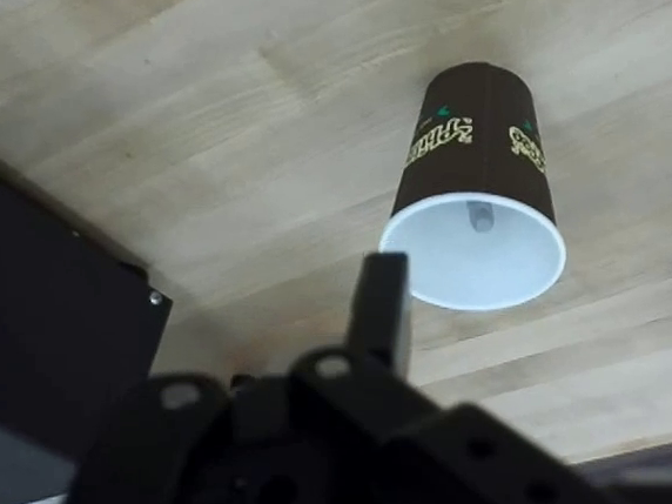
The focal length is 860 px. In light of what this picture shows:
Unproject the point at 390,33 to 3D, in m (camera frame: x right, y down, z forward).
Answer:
(0.028, -0.113, 0.442)

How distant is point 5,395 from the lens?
1.725ft

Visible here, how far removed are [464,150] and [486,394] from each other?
1.243ft

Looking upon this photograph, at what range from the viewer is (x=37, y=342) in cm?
55.1

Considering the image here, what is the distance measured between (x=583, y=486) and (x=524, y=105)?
0.374 metres

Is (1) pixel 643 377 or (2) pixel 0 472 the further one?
(1) pixel 643 377

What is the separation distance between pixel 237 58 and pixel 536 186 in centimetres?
18.1

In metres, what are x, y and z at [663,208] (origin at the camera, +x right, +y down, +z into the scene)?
(0.204, -0.027, 0.515)

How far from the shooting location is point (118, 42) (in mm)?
477

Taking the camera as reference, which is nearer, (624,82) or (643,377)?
(624,82)

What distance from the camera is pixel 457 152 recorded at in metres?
0.399

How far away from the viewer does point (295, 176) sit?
54.2 centimetres

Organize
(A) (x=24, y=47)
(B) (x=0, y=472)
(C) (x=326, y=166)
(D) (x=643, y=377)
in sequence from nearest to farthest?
(A) (x=24, y=47)
(C) (x=326, y=166)
(B) (x=0, y=472)
(D) (x=643, y=377)

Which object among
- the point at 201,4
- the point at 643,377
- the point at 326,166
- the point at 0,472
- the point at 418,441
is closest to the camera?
the point at 418,441

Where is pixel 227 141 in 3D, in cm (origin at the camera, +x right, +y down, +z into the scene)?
(-6.3, -6.6, 52.6)

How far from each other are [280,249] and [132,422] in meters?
0.497

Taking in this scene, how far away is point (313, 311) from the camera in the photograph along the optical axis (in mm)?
661

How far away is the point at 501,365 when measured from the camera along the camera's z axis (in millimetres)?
689

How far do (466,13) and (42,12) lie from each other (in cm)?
21.9

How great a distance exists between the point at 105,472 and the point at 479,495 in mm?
41

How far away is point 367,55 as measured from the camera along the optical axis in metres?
0.456

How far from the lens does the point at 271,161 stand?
536mm

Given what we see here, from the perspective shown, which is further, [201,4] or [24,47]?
[24,47]
